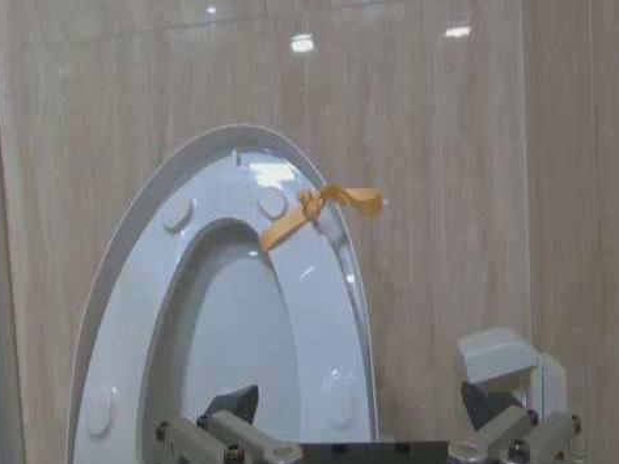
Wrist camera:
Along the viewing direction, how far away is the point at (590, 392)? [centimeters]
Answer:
52.5 centimeters
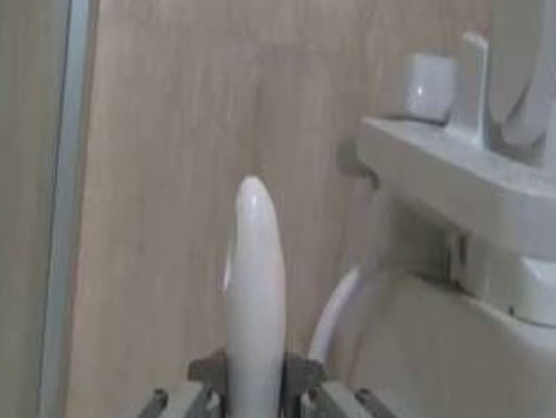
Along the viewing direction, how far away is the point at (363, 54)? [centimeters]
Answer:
75.6 centimeters
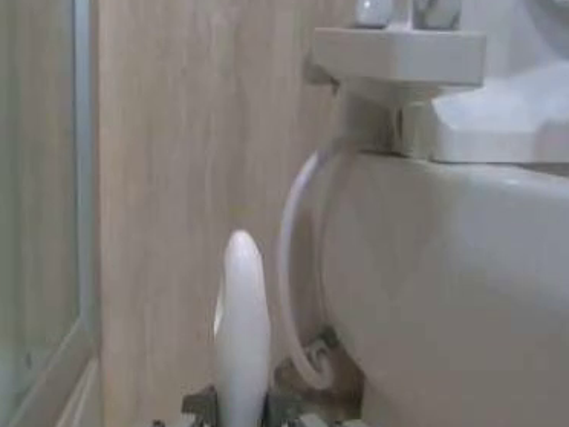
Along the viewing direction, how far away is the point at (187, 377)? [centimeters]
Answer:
79.3 centimeters
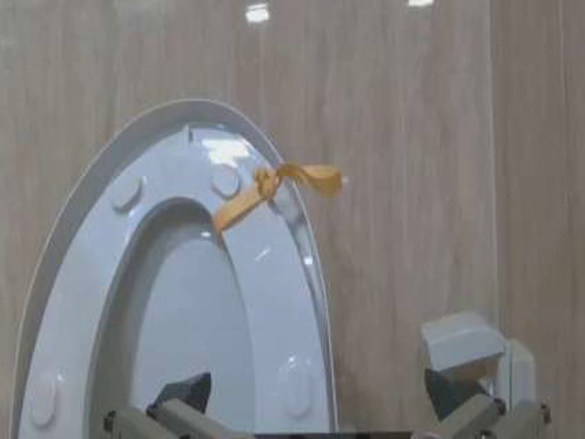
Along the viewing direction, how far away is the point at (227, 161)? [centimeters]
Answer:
55.1 centimeters
